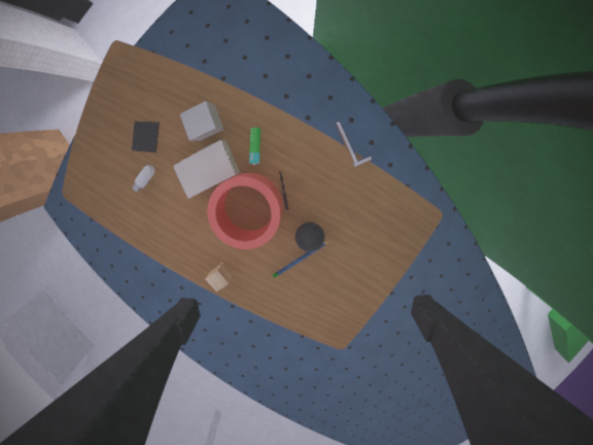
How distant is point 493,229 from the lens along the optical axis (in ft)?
3.075

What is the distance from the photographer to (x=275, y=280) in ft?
1.409

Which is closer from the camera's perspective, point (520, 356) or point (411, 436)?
point (520, 356)

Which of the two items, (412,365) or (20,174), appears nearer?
(412,365)

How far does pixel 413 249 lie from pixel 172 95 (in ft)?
1.483

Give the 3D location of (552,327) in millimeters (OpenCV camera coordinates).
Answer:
(2371, 963, 1549)

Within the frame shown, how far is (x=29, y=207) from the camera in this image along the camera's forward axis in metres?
0.826

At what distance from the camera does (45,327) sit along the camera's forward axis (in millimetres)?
1384

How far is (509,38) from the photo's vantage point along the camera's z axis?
268mm

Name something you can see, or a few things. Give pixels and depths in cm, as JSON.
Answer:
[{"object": "ball", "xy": [309, 237], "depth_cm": 36.3}, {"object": "pencil", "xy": [297, 261], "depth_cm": 41.2}, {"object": "box", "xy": [206, 168], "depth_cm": 35.4}, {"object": "battery", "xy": [254, 145], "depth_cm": 35.6}, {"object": "hex key", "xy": [350, 148], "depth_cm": 36.2}, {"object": "cube", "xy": [201, 122], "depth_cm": 32.2}]

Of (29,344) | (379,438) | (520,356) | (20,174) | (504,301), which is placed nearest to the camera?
(504,301)

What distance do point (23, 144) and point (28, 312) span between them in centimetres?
140.0

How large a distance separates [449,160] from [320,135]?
77.8cm

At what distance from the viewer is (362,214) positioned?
39.6 cm

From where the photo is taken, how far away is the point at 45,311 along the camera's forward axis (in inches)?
57.75

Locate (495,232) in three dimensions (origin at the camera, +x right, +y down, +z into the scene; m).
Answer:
(0.855, 0.039, 0.936)

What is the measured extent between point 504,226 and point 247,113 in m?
0.988

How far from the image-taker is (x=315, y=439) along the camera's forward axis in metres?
1.949
